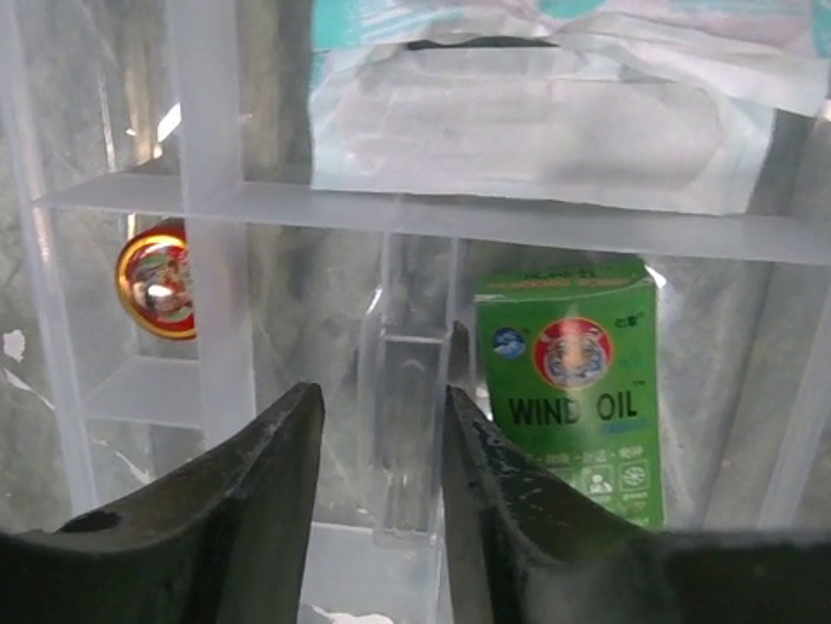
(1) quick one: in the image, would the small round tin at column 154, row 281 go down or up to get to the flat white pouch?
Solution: up
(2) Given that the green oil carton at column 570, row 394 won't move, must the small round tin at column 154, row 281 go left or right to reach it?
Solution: right
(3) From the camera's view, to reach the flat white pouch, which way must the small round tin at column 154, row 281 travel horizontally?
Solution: right
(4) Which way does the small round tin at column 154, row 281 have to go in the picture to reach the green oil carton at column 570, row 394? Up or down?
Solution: down
